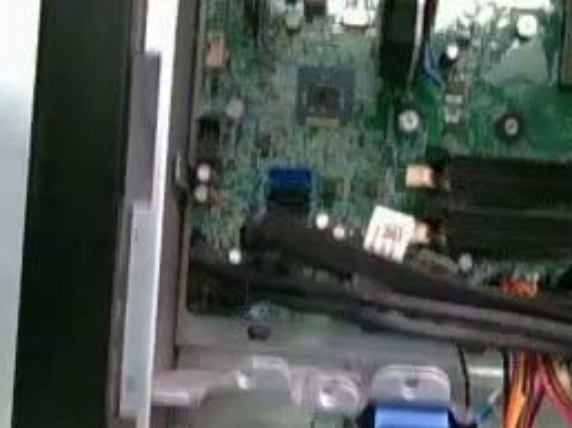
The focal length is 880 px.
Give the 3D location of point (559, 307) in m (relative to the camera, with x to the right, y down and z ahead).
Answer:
(0.086, 0.029, 0.268)

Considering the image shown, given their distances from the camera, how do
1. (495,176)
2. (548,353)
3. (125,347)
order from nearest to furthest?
(125,347)
(548,353)
(495,176)

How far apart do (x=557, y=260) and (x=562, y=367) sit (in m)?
0.064

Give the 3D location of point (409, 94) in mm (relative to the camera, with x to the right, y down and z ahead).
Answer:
(47, -45, 341)

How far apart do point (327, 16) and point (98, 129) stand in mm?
181

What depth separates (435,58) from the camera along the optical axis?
0.341 meters

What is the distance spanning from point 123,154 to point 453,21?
0.643 feet

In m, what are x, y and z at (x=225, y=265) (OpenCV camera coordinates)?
(-0.020, 0.018, 0.300)

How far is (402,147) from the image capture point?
338 mm

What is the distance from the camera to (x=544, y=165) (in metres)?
0.328

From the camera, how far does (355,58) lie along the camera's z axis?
13.54 inches

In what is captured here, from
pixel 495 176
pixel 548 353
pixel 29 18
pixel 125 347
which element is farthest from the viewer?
pixel 29 18

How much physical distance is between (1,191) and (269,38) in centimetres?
12.4

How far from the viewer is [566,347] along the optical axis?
0.863ft

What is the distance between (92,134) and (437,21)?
0.196 meters

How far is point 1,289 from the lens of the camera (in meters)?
0.360

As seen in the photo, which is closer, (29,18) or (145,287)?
(145,287)

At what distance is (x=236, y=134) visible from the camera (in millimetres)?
342

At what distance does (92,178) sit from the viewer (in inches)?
7.19

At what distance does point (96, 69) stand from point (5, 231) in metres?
0.196

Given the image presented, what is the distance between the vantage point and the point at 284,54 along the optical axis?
34.6cm

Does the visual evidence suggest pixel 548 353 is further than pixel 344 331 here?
No
